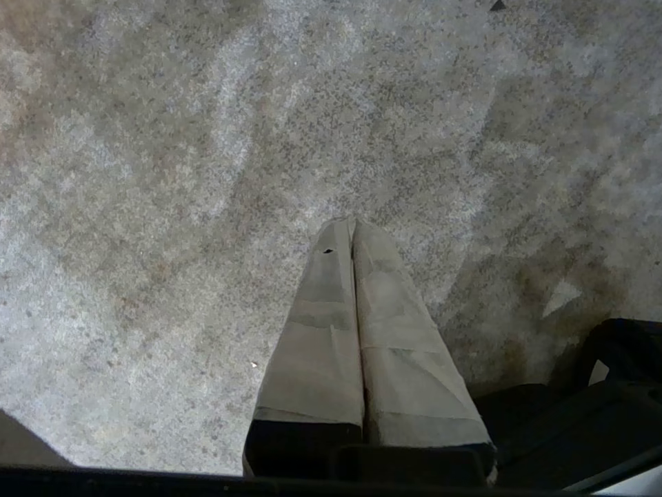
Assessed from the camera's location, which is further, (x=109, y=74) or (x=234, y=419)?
(x=234, y=419)

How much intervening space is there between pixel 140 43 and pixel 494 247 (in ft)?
1.381

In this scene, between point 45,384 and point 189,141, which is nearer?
point 189,141

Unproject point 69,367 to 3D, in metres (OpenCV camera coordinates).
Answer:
(-0.318, 0.144, 0.519)

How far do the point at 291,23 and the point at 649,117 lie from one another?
36.7cm

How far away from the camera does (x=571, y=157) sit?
0.469 m

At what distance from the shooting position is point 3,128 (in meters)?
0.449

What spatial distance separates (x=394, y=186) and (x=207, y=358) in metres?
0.291

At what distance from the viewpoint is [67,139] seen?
1.485 ft

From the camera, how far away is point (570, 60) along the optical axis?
0.446m

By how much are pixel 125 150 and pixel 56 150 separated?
2.93 inches

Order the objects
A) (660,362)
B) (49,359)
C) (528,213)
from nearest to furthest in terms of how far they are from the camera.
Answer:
(660,362), (528,213), (49,359)

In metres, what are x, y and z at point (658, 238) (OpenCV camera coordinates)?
(0.348, -0.011, 0.493)

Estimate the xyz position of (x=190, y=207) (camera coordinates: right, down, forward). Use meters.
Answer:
(-0.152, -0.044, 0.473)

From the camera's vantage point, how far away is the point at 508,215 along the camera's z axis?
48.4cm

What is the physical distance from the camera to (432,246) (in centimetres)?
49.1

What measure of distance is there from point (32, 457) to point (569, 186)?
0.722 meters

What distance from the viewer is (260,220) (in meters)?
0.479

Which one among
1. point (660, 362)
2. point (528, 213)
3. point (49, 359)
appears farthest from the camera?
point (49, 359)

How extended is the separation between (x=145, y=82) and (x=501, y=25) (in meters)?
0.354

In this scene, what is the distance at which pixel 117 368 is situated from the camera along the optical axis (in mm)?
520

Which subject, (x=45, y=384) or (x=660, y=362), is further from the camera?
(x=45, y=384)

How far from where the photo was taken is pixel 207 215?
0.476 meters
